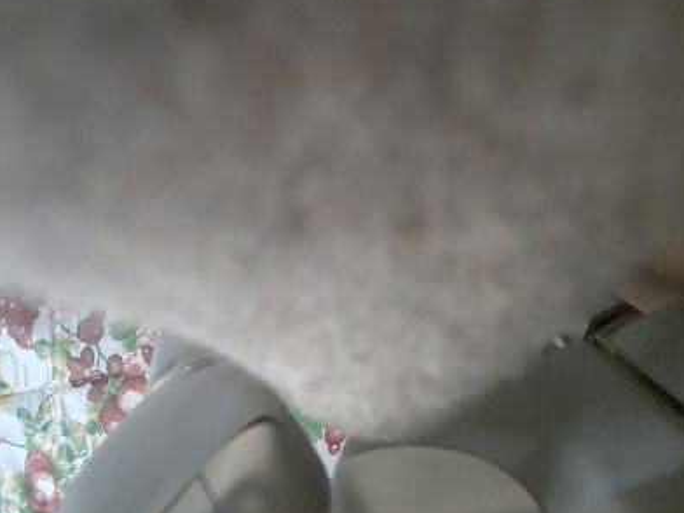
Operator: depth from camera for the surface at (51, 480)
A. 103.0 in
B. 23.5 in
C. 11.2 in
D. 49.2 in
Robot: B.
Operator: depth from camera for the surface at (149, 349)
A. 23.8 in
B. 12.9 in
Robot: A.
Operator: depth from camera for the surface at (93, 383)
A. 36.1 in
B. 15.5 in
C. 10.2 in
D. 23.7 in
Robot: D.
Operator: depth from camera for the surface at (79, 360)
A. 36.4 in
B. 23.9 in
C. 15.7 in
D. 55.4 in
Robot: B.
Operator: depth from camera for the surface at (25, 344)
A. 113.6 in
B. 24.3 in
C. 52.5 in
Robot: B.
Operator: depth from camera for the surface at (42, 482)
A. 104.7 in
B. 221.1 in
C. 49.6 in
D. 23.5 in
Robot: D.
